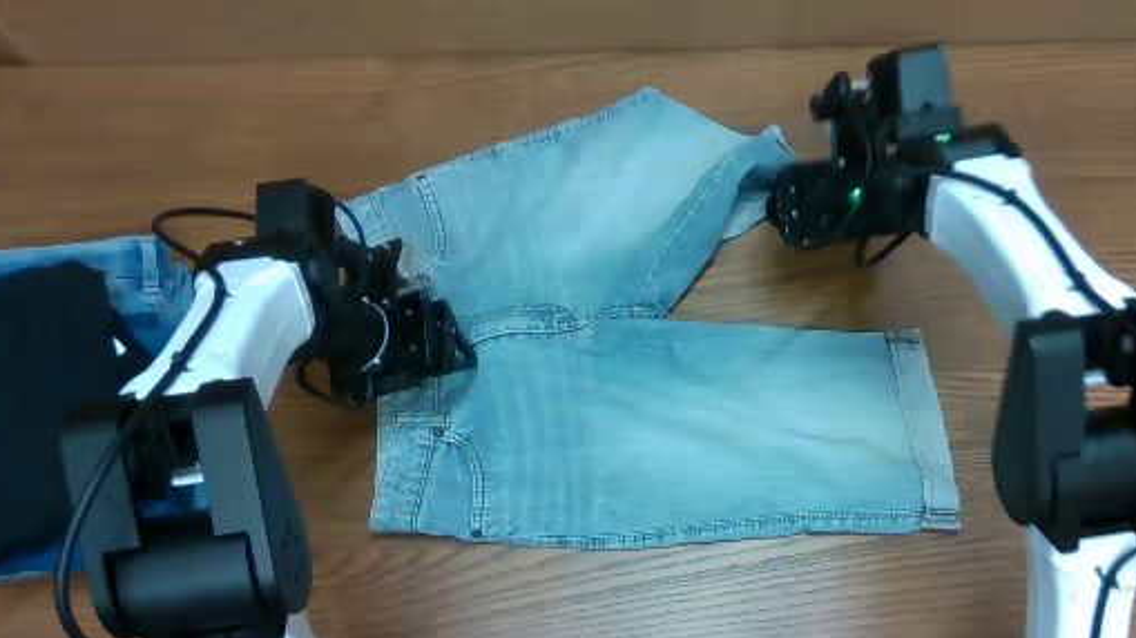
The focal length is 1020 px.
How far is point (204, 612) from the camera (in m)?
0.51
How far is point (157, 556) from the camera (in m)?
0.50
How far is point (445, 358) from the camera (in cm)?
84.4
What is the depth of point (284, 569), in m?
0.51
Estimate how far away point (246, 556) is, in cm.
50.1
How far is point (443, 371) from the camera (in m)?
0.85
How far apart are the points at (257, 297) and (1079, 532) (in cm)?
49.7
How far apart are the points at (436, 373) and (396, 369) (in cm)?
3.3
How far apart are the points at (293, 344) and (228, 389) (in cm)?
15.0
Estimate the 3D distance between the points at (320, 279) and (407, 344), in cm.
14.8
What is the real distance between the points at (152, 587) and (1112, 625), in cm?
53.3
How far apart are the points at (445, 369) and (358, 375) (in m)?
0.07
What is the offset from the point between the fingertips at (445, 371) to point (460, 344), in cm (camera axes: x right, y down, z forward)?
2.1, -2.3, -3.3
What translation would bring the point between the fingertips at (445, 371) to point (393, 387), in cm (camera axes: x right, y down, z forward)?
-2.7, 1.6, -7.9
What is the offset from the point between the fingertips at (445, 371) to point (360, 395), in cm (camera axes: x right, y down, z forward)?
-6.2, 2.3, -5.6
